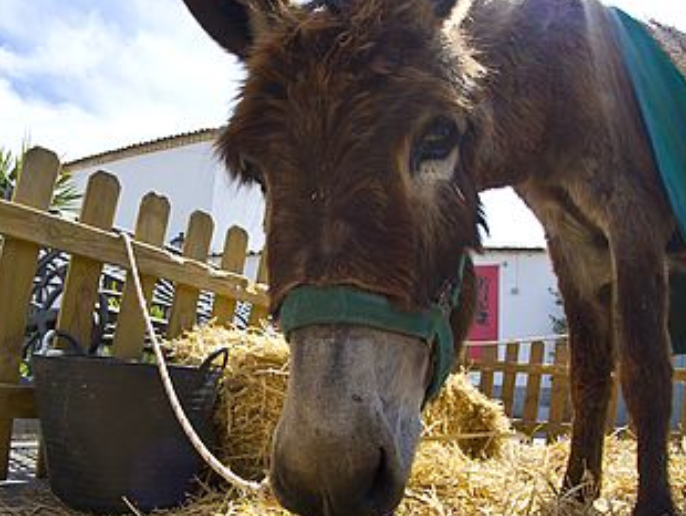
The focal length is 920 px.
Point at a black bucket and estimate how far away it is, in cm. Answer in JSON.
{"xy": [120, 428], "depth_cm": 200.6}
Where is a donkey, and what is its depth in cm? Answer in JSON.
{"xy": [414, 178], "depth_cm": 118.3}
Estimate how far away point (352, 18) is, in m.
1.217
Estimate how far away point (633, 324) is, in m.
1.535
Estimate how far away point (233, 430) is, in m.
2.300
